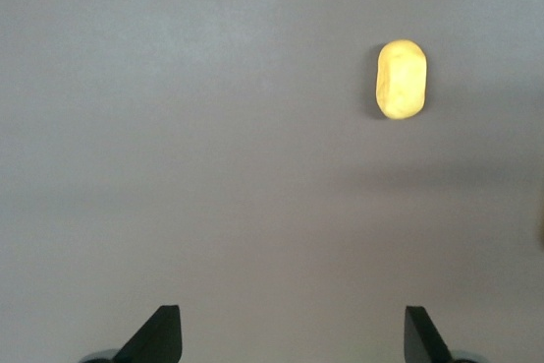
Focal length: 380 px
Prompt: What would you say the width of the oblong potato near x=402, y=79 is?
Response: I'd estimate 0.059 m.

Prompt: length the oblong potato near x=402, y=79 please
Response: Roughly 0.092 m at its longest.

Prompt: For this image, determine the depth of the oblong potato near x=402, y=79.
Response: Somewhere near 0.440 m.

